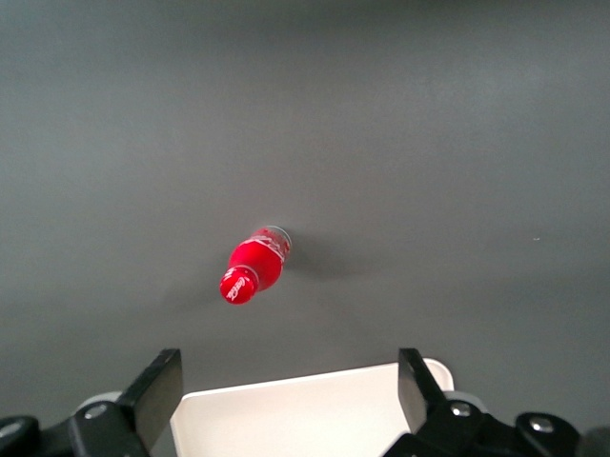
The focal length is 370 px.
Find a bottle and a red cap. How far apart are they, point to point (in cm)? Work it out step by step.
Bottle: pixel (257, 259), depth ≈ 33.7 cm
Red cap: pixel (240, 280), depth ≈ 29.9 cm
Offset in the image plane ≈ 1.6 cm
Depth offset = 33.7 - 29.9 = 3.8 cm
Distance = √(offset in the image plane² + depth offset²) = √(1.6² + 3.8²) = 4.1 cm
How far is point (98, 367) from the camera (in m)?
0.51
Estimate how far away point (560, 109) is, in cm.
44.1
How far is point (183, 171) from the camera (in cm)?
46.8
